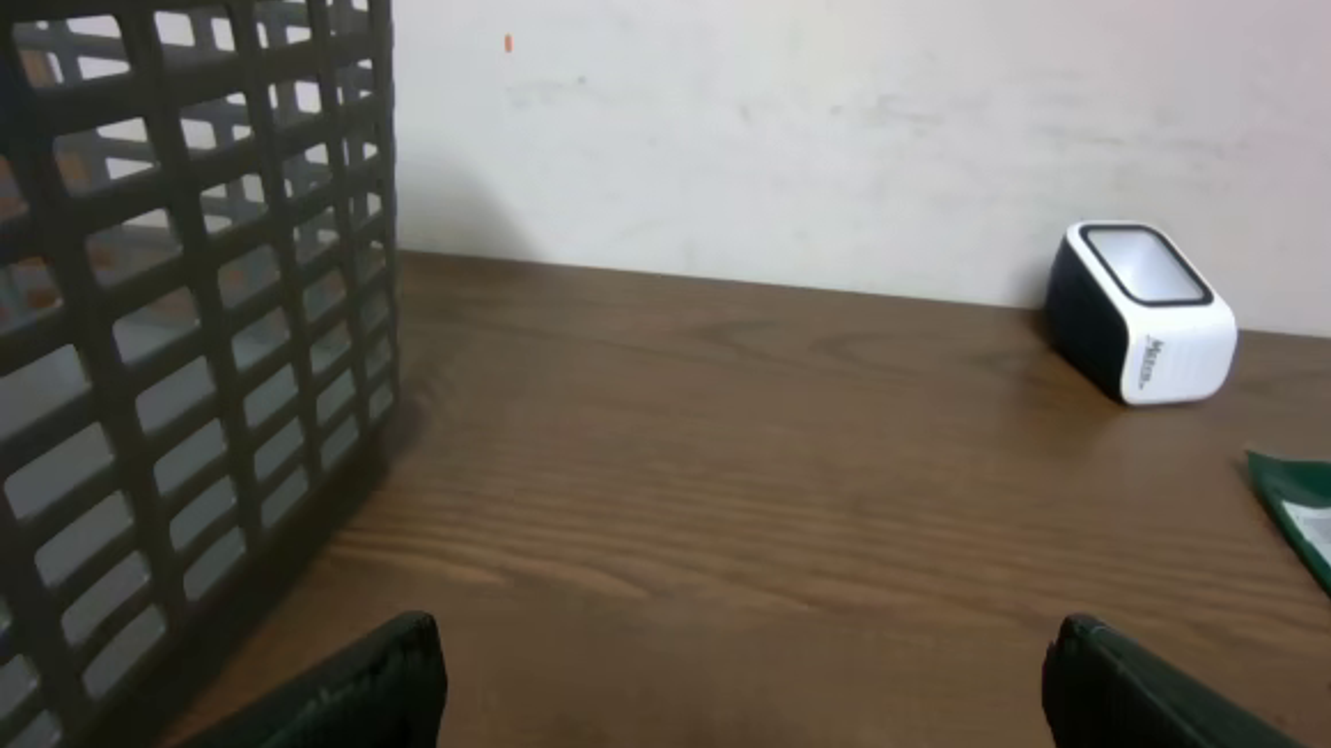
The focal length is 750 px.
Prompt: From this photo, how wide is the scanner? [mm]
Response: 102 millimetres

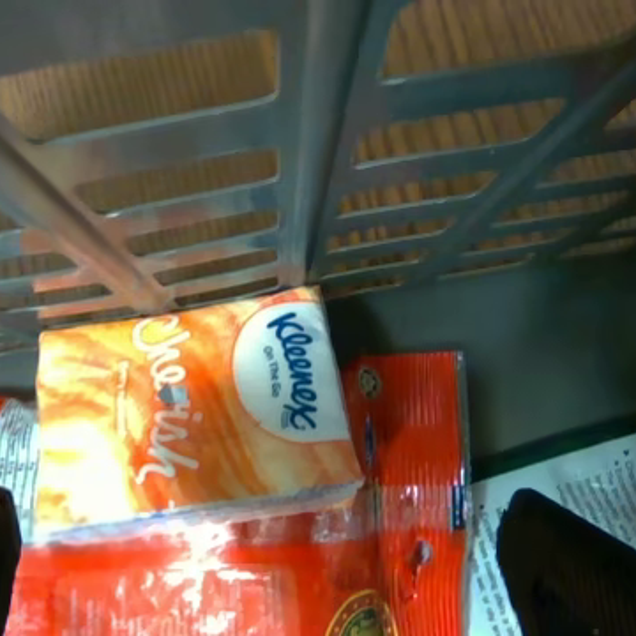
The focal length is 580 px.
Prompt: From this photo, how wide is the orange Kleenex tissue pack? [mm]
Response: 45 millimetres

